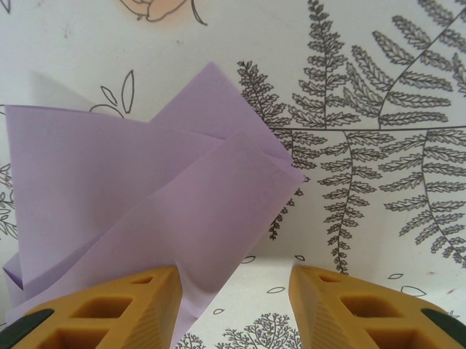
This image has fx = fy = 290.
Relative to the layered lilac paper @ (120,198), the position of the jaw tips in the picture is lower.
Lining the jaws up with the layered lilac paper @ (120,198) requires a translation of 3 centimeters to the left and 3 centimeters up.
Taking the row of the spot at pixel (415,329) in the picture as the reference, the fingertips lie above it.
